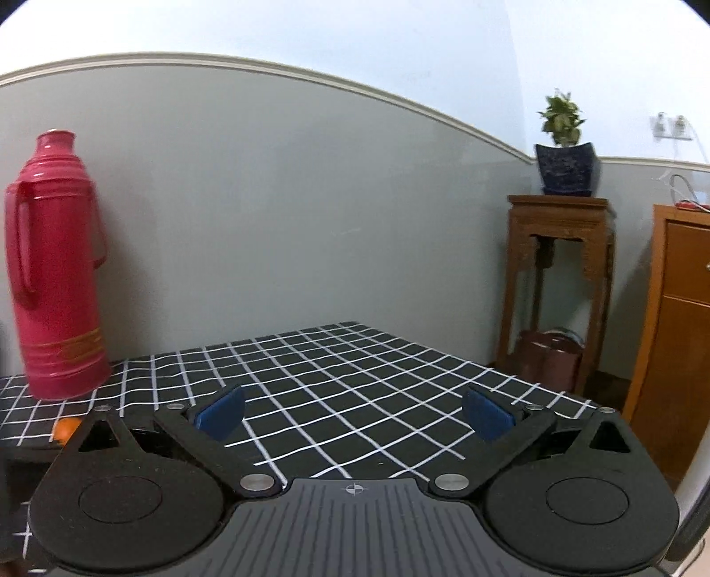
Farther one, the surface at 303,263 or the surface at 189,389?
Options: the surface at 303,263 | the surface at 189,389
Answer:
the surface at 303,263
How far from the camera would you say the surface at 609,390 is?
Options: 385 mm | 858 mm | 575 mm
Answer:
858 mm
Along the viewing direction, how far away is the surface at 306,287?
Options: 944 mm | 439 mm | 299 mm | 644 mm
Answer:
644 mm
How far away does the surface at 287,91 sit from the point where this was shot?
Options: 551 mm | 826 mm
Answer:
551 mm
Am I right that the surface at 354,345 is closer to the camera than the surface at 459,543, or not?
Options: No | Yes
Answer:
No
